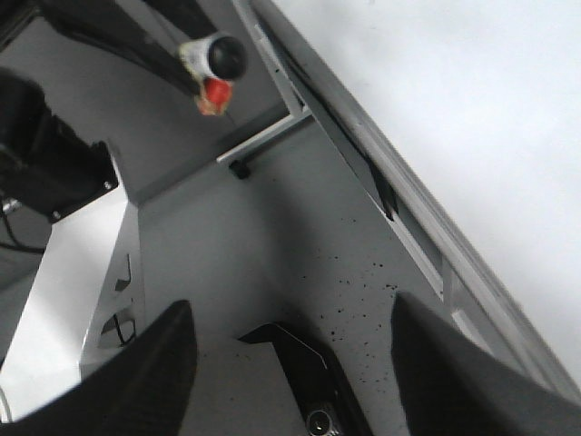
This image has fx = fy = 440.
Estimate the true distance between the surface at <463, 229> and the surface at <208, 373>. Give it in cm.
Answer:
Approx. 55.1 centimeters
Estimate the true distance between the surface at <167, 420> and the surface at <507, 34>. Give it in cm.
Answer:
Approx. 23.2 centimeters
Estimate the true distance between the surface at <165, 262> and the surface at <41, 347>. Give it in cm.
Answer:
Approx. 87.2 centimeters
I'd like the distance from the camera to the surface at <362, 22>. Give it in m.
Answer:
Approx. 0.317 meters
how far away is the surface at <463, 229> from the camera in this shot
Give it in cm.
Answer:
Approx. 26.8 centimeters
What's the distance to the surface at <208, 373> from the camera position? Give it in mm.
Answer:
Approx. 700 millimeters
